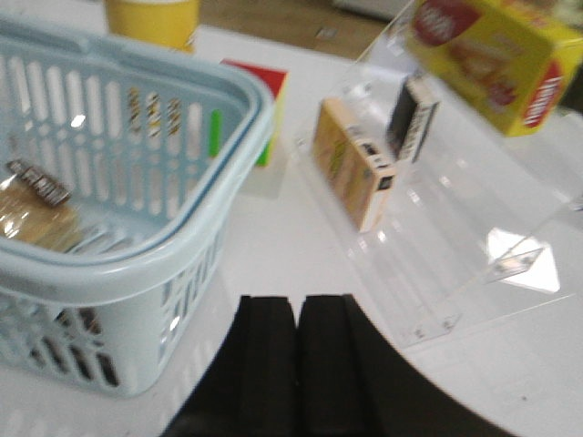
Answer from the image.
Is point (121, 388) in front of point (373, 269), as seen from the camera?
Yes
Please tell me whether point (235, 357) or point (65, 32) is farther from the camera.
Point (65, 32), it's more distant.
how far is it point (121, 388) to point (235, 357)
Around 28.1 centimeters, point to point.
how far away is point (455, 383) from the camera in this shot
Depth: 39.0 centimeters.
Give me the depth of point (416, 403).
Close to 7.3 centimeters.
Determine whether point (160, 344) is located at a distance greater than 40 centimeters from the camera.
No
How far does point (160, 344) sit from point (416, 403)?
Best guess: 28.0 centimeters.
